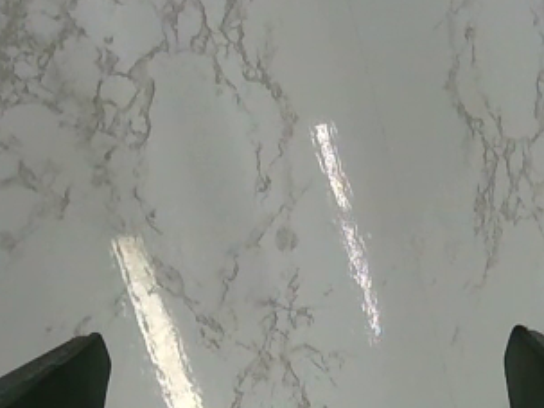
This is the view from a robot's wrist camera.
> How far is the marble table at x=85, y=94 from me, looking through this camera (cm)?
Approximately 32 centimetres.
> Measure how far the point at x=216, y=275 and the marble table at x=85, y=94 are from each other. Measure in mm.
Estimated: 103 millimetres.
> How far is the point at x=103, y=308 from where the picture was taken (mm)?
It's roughly 319 millimetres from the lens.
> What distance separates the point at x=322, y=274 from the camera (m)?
About 0.37 metres from the camera.
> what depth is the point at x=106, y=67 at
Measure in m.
0.33 metres.
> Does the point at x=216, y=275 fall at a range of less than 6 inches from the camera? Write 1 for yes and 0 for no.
0
